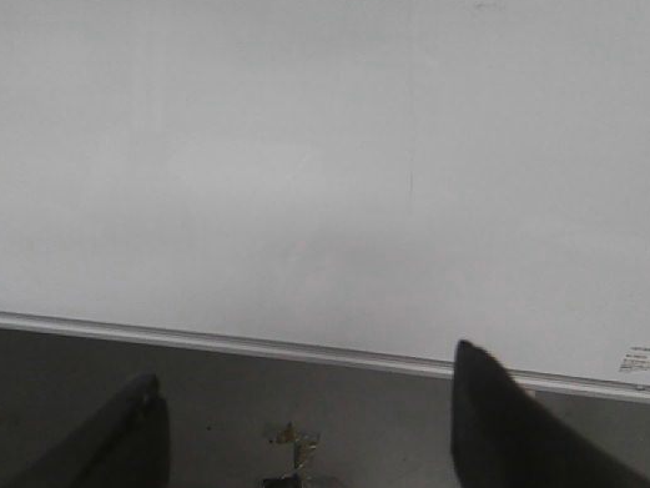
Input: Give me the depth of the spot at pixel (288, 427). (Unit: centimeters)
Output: 108.7 centimeters
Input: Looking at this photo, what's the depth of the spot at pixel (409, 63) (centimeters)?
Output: 28.9 centimeters
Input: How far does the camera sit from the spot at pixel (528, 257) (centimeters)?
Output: 35.5 centimeters
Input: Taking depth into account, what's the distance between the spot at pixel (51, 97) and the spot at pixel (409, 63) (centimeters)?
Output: 18.5 centimeters
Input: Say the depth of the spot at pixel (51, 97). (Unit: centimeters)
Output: 31.9 centimeters
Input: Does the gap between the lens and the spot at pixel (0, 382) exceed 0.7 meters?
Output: yes
